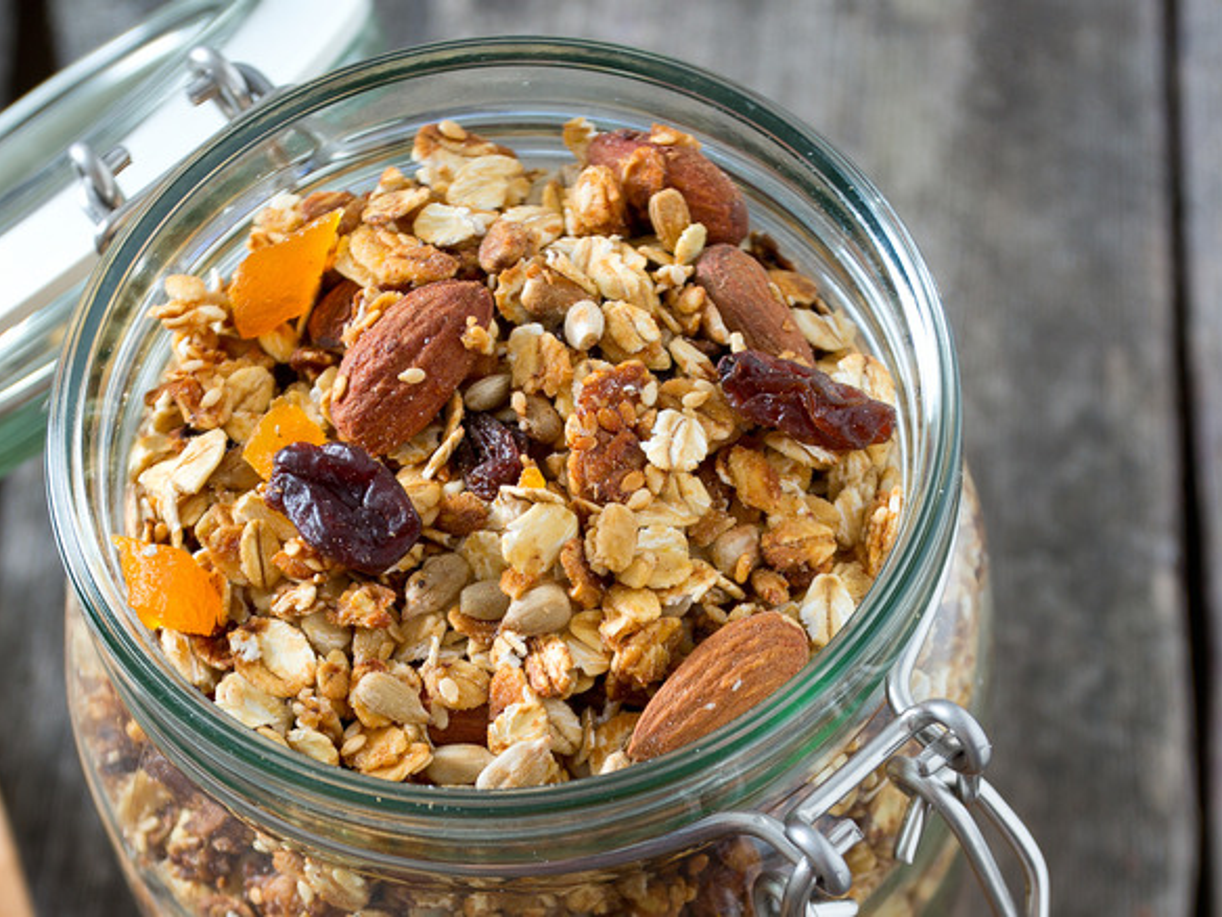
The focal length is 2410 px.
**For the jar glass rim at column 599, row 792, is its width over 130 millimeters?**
nope

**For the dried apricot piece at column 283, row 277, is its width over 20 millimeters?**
nope

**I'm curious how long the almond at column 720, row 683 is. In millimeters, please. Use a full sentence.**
The longest measurement of the almond at column 720, row 683 is around 22 millimeters.

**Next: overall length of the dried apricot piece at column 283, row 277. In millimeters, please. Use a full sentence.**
In the real world, the longest dimension of the dried apricot piece at column 283, row 277 is about 17 millimeters.

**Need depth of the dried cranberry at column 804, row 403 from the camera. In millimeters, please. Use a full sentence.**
Along the camera's viewing axis, the dried cranberry at column 804, row 403 is 254 millimeters out.

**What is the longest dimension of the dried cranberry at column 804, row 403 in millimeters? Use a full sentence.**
Measured along its longest side, the dried cranberry at column 804, row 403 is about 19 millimeters.

